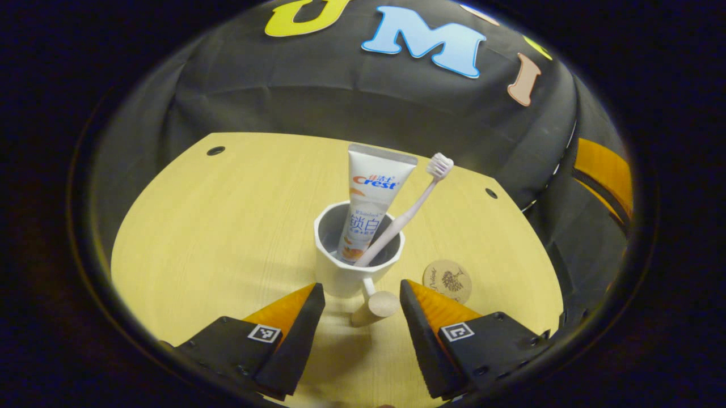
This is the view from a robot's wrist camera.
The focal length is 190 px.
### At which pixel can you see the wooden desktop, and how far away, in centimeters?
227,226, 24.9cm

### How far back from the lens is the spot at 462,86?
Around 41.1cm

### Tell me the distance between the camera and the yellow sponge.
Can't see any yellow sponge

### Point to a round coaster.
447,280

### Based on this photo, what's the distance between the spot at 333,105 and the spot at 329,85?
Around 8.5cm

